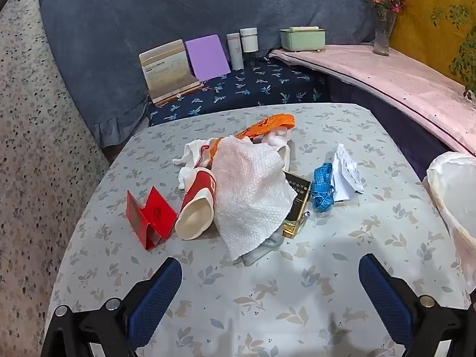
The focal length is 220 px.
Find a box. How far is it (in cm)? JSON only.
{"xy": [296, 204], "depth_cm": 29.1}
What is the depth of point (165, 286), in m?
0.089
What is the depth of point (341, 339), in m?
0.182
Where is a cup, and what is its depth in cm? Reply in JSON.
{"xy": [197, 211], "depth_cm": 25.2}
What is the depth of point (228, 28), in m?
0.801
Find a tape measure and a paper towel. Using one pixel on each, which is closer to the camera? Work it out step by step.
Tape measure: pixel (322, 186), depth ≈ 28.5 cm
Paper towel: pixel (250, 190), depth ≈ 24.8 cm
Depths: 24.8 < 28.5
Answer: paper towel
